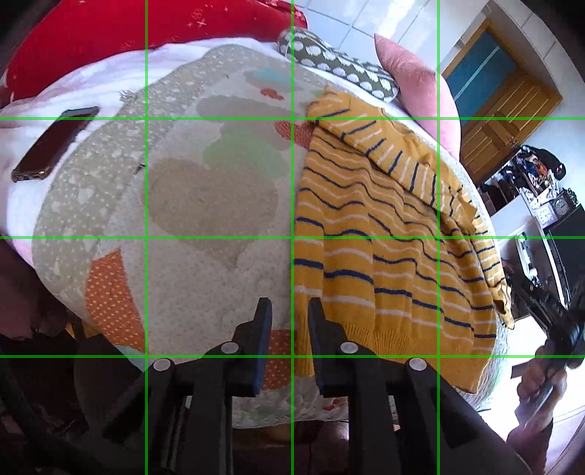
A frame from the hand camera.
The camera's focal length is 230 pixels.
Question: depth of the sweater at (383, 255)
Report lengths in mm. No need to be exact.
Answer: 209 mm

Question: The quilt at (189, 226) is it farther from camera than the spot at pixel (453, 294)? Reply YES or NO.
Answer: NO

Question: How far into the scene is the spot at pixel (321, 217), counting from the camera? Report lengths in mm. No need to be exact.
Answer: 204 mm

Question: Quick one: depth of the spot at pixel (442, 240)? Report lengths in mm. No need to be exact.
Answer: 273 mm

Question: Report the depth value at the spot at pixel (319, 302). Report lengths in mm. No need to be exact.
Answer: 109 mm

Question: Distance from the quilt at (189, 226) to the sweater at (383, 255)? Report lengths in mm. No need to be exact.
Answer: 178 mm

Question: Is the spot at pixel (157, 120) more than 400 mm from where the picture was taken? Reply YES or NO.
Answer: NO

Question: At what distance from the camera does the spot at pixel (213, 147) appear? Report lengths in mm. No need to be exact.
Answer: 218 mm

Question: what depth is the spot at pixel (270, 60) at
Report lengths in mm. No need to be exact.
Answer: 398 mm

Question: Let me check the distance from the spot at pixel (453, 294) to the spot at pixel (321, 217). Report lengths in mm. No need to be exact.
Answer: 190 mm

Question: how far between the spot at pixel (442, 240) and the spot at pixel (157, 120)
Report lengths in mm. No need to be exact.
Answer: 415 mm

